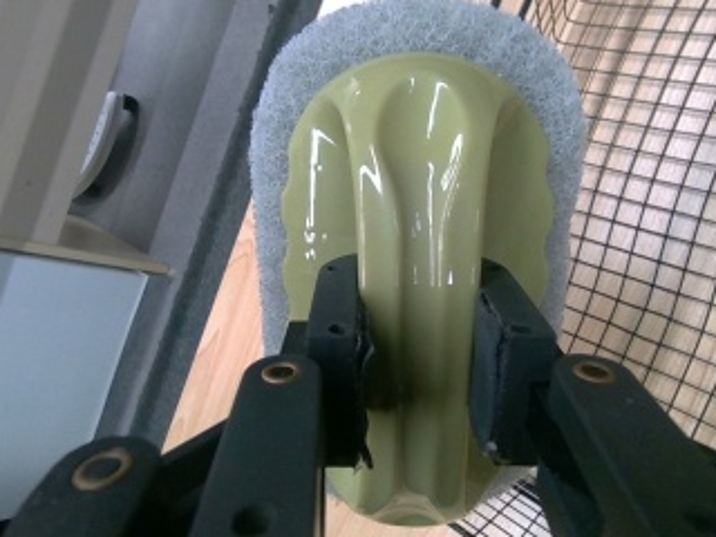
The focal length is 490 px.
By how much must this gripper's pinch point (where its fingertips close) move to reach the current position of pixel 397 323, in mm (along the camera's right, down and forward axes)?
(-3, 2, -25)

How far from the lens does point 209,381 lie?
40.8 centimetres

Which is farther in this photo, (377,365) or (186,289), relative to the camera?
(186,289)

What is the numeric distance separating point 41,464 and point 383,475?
155.9cm

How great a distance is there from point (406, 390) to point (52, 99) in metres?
1.306

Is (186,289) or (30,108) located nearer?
(30,108)

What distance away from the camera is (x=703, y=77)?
0.243m

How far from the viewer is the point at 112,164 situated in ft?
5.830

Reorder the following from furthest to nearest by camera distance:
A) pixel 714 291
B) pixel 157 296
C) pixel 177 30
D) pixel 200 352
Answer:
pixel 177 30, pixel 157 296, pixel 200 352, pixel 714 291

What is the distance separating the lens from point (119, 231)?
1679mm

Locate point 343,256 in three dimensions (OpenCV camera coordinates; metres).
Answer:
(-0.003, -0.003, 0.107)

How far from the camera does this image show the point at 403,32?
0.094m

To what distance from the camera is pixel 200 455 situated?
0.068 m

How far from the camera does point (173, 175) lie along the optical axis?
155.6 cm

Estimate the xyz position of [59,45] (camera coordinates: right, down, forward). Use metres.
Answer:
(-0.674, -0.503, 1.091)

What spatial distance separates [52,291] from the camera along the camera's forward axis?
120.2 centimetres

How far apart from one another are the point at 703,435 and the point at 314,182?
0.226 metres

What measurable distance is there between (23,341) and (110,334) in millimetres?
219

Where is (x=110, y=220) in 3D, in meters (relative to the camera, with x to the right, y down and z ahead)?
(-0.877, -0.171, 1.722)

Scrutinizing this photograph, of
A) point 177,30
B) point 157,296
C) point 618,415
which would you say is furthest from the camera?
point 177,30

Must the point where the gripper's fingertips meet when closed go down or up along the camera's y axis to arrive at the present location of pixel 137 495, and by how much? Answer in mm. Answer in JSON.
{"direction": "down", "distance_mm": 18}

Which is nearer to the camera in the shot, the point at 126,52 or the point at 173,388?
the point at 173,388

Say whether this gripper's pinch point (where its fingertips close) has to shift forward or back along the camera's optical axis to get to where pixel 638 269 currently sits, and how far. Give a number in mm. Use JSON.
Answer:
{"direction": "forward", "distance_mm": 132}

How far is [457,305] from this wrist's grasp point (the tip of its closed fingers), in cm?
2.8

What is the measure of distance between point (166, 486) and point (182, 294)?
4.821 feet

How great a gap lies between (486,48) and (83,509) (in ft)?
0.321

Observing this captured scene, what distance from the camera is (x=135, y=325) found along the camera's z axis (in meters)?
1.419
